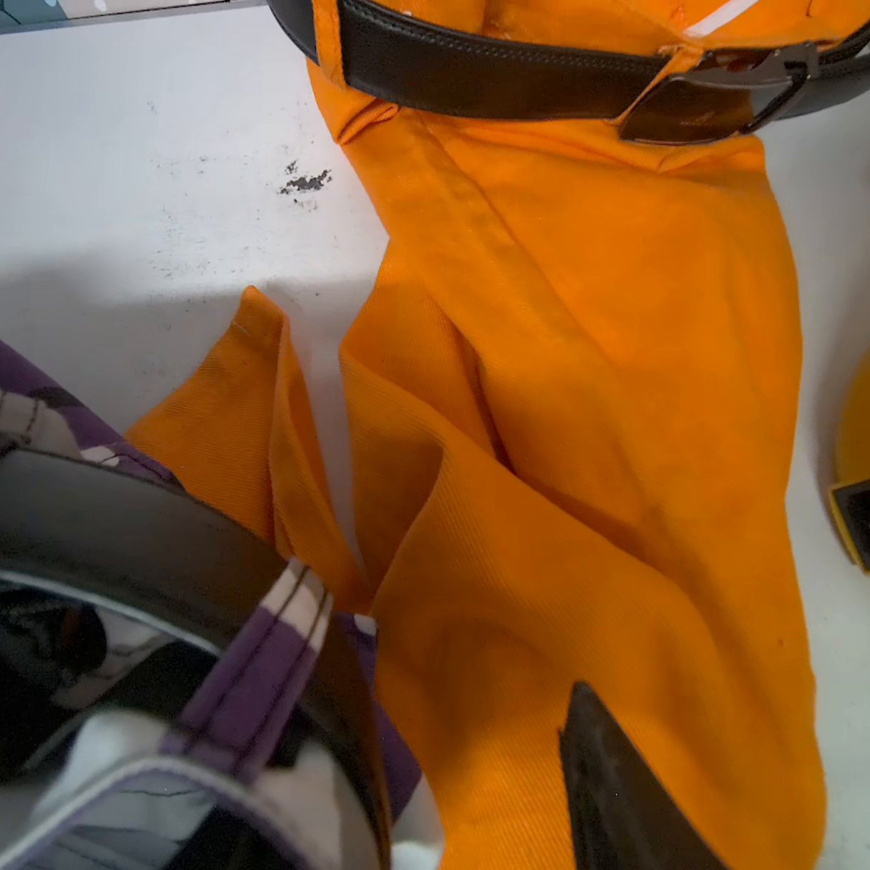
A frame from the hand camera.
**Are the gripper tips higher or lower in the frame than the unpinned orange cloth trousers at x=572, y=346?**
lower

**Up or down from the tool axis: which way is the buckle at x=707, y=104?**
up

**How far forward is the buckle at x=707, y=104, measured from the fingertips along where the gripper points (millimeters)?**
200

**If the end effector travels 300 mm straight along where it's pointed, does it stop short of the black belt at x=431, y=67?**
no

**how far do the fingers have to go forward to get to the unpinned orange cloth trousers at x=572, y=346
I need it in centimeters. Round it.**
11

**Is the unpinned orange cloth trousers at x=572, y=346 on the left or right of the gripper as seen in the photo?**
right

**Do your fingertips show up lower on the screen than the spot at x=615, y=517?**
yes

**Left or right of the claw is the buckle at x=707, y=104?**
right

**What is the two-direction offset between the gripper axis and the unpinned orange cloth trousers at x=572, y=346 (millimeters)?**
right by 45, up by 33

